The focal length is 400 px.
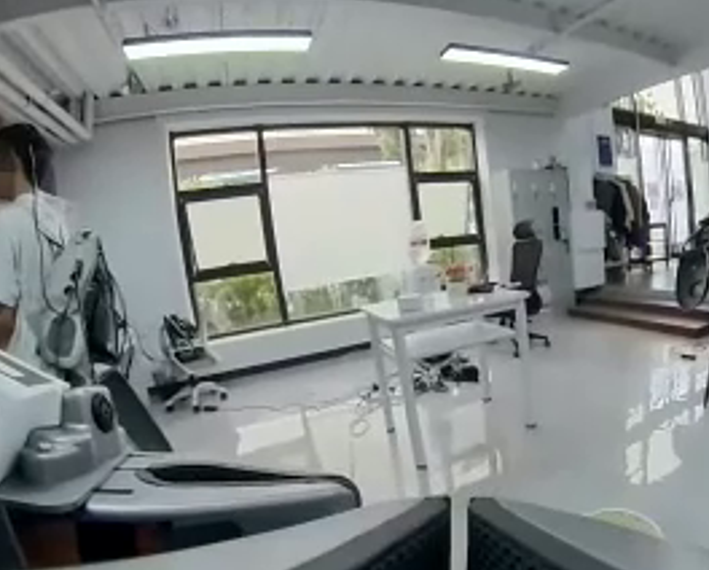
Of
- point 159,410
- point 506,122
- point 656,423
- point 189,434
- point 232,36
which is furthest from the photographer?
point 506,122

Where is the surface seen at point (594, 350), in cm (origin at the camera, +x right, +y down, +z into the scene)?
(209.2, 58.0, 310.8)

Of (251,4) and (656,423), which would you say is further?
(251,4)

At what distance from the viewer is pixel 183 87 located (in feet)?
12.629

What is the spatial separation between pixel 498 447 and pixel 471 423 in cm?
35.0

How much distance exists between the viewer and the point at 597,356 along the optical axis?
117.10 inches

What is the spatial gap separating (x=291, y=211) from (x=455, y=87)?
2400 millimetres

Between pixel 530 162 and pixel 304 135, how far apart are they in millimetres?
2899

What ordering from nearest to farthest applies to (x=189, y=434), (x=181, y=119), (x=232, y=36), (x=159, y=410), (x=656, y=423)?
(x=656, y=423) → (x=232, y=36) → (x=189, y=434) → (x=159, y=410) → (x=181, y=119)

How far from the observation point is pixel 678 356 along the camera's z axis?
8.379 feet

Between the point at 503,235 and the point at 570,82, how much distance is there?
214.6 cm

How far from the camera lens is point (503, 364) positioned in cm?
326.4

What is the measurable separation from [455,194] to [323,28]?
267.1 centimetres

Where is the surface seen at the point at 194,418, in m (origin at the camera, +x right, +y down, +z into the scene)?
(-1.325, 1.052, 3.232)

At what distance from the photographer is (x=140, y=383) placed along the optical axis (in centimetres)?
380.7

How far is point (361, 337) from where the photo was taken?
4576 millimetres

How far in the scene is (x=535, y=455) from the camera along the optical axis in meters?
1.786

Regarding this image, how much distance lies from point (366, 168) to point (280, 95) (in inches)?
49.79

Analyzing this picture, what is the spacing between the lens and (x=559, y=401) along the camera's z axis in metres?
2.324

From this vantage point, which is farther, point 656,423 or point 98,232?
point 98,232

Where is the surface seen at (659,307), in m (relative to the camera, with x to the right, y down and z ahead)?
(3.207, 0.220, 3.507)

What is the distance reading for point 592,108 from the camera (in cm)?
434.8
